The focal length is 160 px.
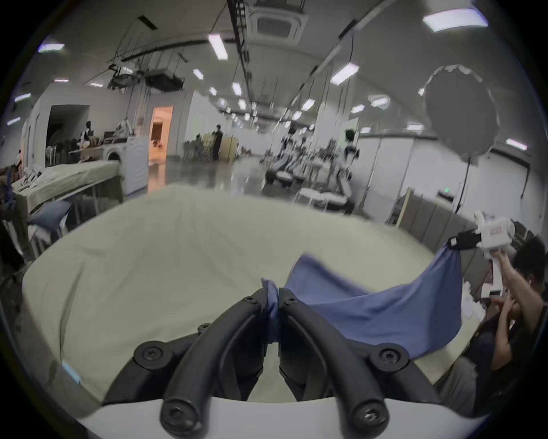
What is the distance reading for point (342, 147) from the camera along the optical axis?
2471 mm

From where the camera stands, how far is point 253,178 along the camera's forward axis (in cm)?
459.7

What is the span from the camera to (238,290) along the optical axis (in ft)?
1.143

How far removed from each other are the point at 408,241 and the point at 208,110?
8.819 meters

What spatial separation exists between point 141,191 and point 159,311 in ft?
8.570

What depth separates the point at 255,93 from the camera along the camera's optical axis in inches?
258.26

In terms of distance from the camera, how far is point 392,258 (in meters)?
0.647

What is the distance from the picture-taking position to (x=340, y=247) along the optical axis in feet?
2.176

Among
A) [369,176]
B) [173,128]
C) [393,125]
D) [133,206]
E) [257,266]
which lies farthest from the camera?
[393,125]

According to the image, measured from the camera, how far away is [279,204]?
1.059 m

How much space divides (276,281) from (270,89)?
358.69 inches

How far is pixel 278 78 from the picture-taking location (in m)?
5.942

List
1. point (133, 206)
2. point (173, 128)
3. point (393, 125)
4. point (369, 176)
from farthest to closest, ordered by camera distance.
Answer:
point (393, 125), point (173, 128), point (369, 176), point (133, 206)

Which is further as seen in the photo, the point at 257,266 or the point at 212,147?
the point at 212,147

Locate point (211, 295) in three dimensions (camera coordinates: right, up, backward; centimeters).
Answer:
(-13.8, -16.5, -31.2)

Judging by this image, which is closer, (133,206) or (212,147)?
(133,206)

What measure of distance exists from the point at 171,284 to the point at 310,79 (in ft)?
26.773

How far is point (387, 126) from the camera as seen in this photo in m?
6.669

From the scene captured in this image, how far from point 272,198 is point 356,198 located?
2.200 meters

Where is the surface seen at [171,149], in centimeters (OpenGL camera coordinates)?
(-445.3, 306.5, -573.0)

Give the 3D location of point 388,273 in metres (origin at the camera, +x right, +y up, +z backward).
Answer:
(0.460, -0.214, -0.528)

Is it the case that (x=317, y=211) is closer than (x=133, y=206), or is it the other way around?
(x=133, y=206)

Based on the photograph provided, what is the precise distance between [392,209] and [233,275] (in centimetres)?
310.2
